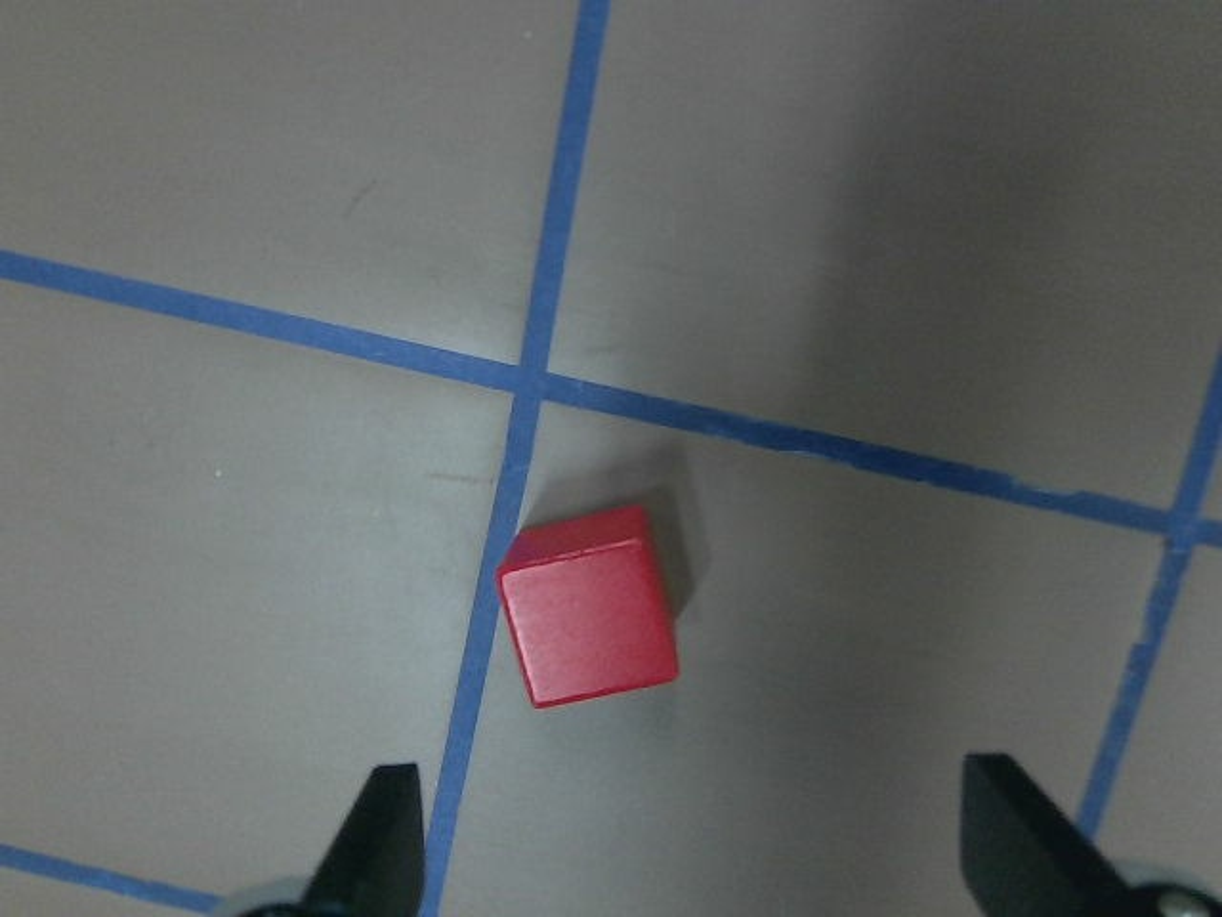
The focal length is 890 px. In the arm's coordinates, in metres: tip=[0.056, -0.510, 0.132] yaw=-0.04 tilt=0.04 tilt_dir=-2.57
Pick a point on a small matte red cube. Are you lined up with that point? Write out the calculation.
Small matte red cube: pixel (579, 581)
Where the gripper would land: (669, 556)
Error right in the picture: about -0.029 m
Error up in the picture: about 0.004 m
Picture right, in the arm's axes = (cos(yaw), sin(yaw)) = (cos(-0.04), sin(-0.04)) = (0.999, -0.040)
Picture up, in the arm's axes = (-sin(yaw), cos(yaw)) = (0.040, 0.999)
Move = error right * picture right + error up * picture up = -0.029 * (0.999, -0.040) + 0.004 * (0.040, 0.999) = (-0.029, 0.005) m
New position = tip + move = (0.056, -0.510) + (-0.029, 0.005) = (0.027, -0.505) m
Distance to move = sqrt((-0.029)^2 + 0.005^2) = 0.029 m
Lined up (within 0.02 m)? 0.029 >= 0.02, so no
